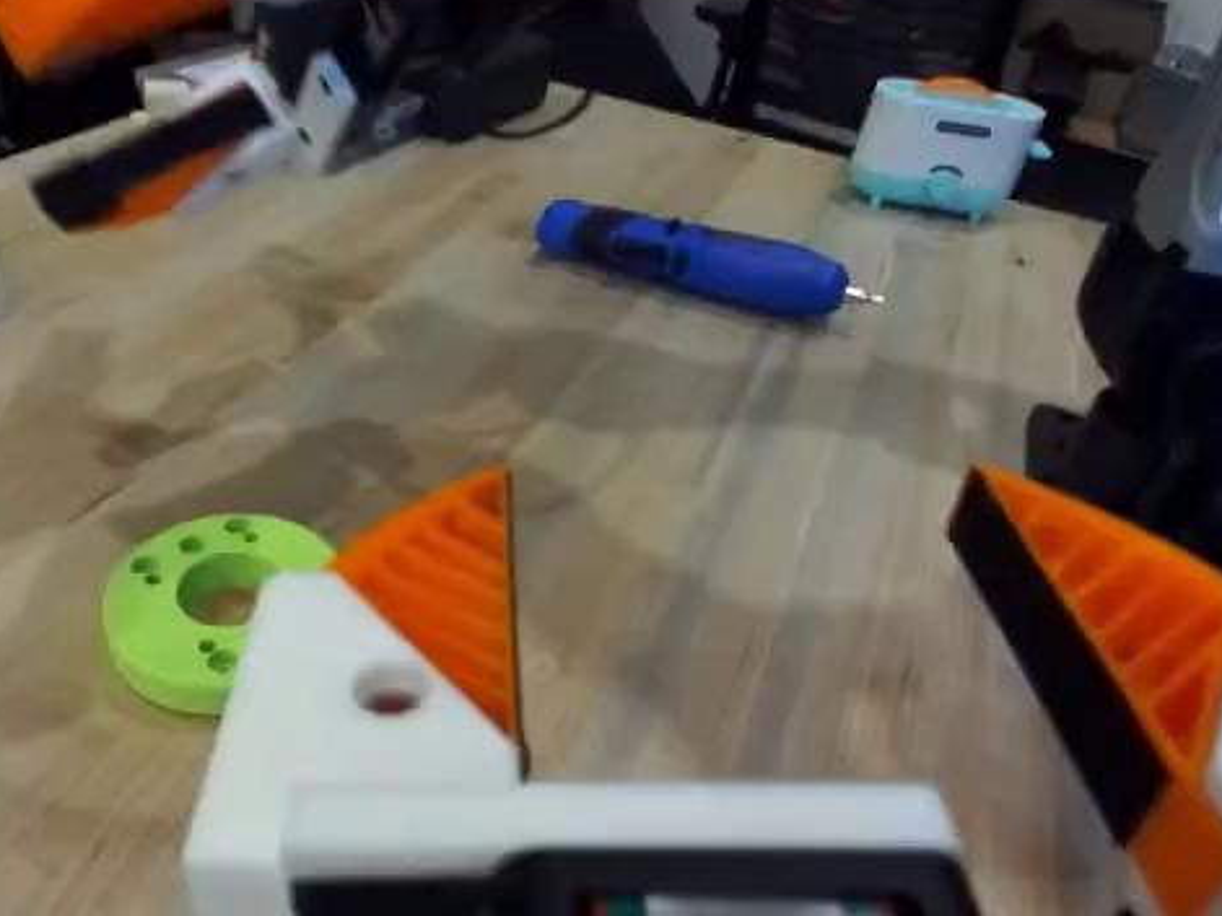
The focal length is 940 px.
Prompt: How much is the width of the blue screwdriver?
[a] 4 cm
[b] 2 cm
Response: [a] 4 cm

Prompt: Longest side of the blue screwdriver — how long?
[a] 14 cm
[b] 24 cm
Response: [b] 24 cm

